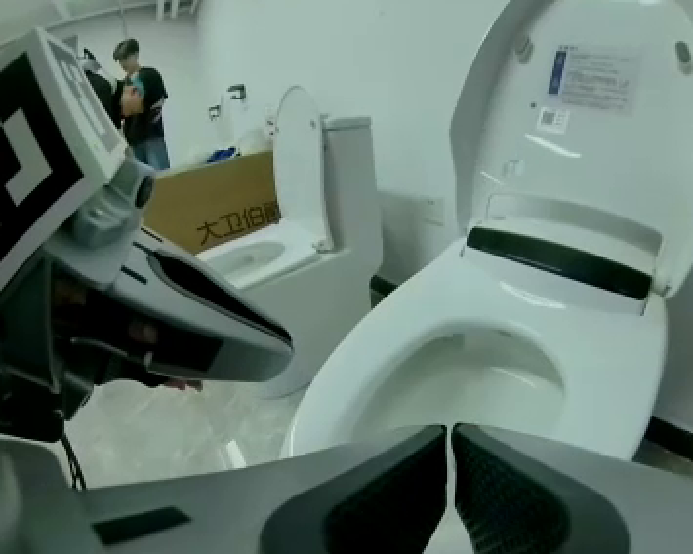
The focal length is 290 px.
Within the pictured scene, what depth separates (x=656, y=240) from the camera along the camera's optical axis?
0.876ft

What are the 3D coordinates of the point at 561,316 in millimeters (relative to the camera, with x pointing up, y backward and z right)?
(-55, -316, 278)

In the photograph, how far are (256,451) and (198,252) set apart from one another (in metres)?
0.730

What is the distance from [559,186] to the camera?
1.248ft

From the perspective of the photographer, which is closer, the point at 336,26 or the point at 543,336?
the point at 543,336

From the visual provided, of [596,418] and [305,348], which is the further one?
[305,348]

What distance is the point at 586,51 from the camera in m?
0.294

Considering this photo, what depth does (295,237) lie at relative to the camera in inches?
35.24

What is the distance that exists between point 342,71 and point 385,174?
0.451 m

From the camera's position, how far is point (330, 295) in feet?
2.769

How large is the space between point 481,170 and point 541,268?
23.3 centimetres

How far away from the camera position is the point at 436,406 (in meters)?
0.502

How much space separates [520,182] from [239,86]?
99.35 inches

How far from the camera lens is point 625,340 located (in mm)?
244

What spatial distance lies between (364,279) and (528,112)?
24.47 inches

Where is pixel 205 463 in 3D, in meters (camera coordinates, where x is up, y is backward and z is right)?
(-0.499, -0.762, -0.420)

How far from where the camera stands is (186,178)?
102.9cm

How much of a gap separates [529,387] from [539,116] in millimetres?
483

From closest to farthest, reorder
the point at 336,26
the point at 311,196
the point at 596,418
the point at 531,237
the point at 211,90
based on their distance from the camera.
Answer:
the point at 596,418, the point at 531,237, the point at 311,196, the point at 336,26, the point at 211,90

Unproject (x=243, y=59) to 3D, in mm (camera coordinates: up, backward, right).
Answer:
(1598, -2026, -882)

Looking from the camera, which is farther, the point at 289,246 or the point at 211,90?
the point at 211,90

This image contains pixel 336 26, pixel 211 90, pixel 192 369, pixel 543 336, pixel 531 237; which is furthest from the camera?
pixel 211 90

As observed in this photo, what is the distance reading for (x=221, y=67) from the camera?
2666 millimetres
